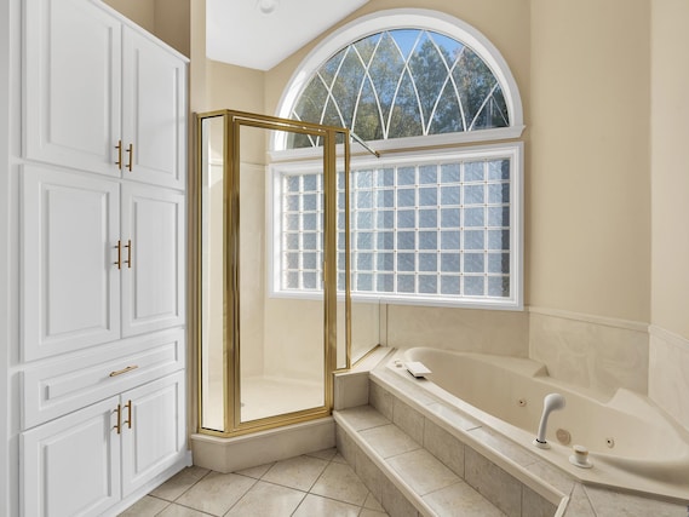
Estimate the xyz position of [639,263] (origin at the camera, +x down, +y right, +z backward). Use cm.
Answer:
(3, 154, -199)

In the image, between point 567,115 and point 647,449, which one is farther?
point 567,115

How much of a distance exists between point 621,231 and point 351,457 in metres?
1.90

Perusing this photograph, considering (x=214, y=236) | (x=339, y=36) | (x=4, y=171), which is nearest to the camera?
(x=4, y=171)

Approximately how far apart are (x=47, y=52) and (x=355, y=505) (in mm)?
2216

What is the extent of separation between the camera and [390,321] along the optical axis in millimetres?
3088

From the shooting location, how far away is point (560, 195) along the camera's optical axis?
2432 mm

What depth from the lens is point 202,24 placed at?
7.38 feet

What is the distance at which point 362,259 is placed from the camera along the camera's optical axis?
10.3 ft

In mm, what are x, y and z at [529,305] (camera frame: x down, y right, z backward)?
(326, 1282, -2673)

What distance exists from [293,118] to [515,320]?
2459 mm

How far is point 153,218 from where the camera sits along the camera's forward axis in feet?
6.29

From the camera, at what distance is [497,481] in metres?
1.47

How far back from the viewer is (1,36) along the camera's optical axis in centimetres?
134

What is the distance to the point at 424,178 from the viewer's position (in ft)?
10.1

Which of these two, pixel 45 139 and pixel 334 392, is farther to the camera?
pixel 334 392

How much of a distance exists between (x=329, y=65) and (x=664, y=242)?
2.72 meters

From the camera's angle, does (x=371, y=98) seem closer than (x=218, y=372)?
No

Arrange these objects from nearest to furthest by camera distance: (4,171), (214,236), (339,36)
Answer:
(4,171)
(214,236)
(339,36)

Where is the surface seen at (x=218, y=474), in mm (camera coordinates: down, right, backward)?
(1138, -663, -2093)

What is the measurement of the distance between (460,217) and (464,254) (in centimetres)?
29

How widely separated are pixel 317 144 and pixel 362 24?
1390 millimetres

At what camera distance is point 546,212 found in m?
2.53
